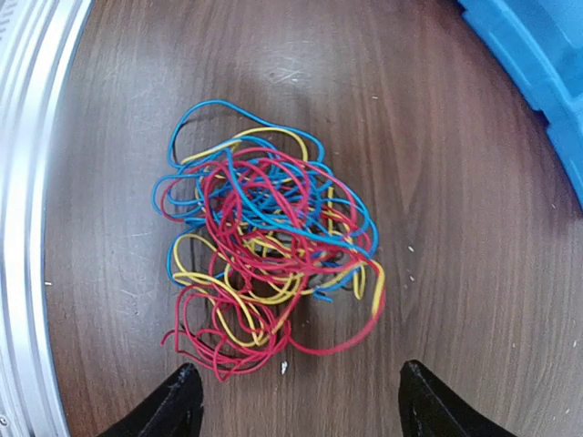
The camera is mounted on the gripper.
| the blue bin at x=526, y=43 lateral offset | Right by 20.4 cm |
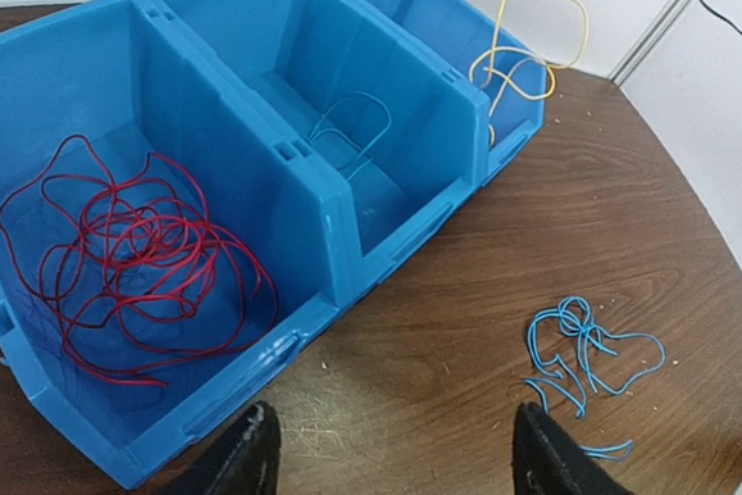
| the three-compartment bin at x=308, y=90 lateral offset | Left by 8.2 cm |
